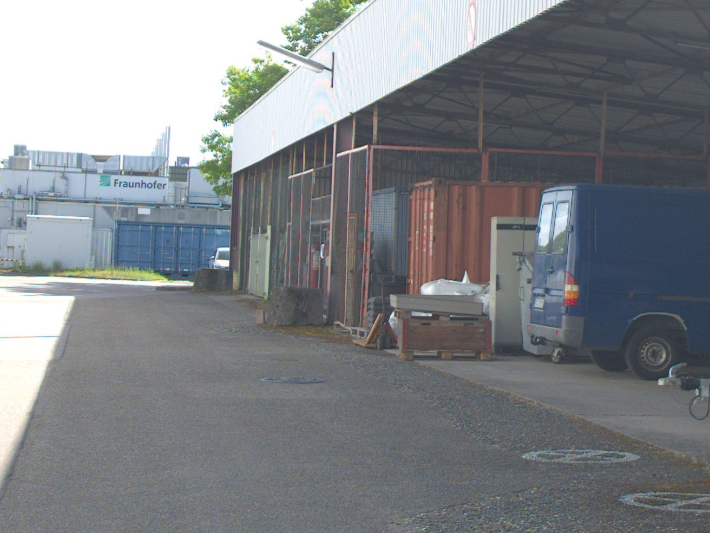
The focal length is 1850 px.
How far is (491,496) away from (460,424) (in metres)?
4.73

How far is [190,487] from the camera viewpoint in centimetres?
1175

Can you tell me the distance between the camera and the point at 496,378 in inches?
850

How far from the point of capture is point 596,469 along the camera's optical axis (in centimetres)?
1297

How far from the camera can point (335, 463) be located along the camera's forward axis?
1306 cm

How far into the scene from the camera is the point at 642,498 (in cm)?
1139

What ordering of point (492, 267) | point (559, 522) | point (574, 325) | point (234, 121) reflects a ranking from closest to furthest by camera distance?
1. point (559, 522)
2. point (574, 325)
3. point (492, 267)
4. point (234, 121)

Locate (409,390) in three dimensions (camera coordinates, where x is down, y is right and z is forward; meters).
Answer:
(1.31, 0.59, 19.74)

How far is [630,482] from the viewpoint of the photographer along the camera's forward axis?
1230 cm

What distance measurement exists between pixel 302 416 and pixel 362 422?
29.3 inches

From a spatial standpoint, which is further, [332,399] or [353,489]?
[332,399]

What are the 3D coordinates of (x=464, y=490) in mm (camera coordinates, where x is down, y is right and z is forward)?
(1409, 694, 11768)

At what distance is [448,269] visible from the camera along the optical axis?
29.1m

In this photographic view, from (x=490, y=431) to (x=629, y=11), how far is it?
1371cm

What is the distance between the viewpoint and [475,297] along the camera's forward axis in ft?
84.7

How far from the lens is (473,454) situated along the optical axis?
13.9 meters

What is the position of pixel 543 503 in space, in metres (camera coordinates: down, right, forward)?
(1.41, 1.13, 11.14)

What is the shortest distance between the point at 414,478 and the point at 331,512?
5.49 ft

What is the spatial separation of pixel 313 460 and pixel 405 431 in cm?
237

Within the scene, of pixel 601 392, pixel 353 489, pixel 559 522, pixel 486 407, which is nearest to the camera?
pixel 559 522

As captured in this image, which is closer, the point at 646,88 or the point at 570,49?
the point at 570,49

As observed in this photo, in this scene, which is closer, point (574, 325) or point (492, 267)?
point (574, 325)

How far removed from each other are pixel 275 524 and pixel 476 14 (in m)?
13.7
